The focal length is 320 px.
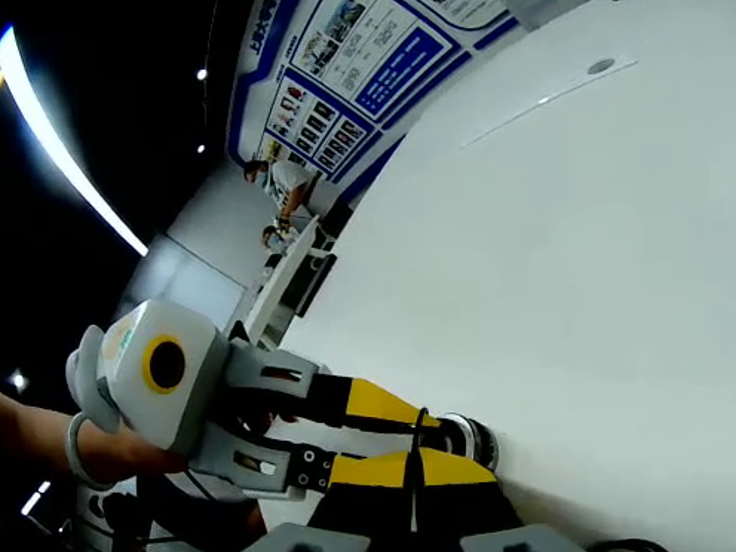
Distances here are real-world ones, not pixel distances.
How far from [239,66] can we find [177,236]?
8.813 feet

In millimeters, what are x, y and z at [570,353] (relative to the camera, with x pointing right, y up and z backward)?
(92, -35, -119)

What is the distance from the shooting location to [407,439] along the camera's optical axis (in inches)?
7.07

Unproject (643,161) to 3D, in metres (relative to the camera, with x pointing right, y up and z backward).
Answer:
(0.166, 0.079, -0.130)

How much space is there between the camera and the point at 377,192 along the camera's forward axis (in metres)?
0.74

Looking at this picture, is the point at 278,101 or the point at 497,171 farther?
the point at 278,101

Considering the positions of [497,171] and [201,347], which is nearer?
[201,347]

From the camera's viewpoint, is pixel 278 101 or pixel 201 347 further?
pixel 278 101

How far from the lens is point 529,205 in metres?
0.21

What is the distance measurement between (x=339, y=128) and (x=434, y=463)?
324.7 cm

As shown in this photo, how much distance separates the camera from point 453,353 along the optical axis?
193 millimetres

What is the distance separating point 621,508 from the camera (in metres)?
0.06

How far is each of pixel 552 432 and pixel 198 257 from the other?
4.88m

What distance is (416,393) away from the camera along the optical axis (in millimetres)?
201

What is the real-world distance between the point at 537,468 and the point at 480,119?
0.49 metres

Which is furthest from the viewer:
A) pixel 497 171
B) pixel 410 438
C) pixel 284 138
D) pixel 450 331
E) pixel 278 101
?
pixel 284 138

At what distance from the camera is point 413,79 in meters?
2.07

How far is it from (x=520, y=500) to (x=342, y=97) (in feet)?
9.85

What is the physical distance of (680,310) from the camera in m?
0.08

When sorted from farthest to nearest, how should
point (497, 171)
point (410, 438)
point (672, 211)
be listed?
point (497, 171)
point (410, 438)
point (672, 211)

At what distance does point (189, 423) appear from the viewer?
0.423 feet

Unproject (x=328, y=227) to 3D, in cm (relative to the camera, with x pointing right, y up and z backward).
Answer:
(-30.1, 36.4, -234.8)

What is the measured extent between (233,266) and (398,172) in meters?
4.18
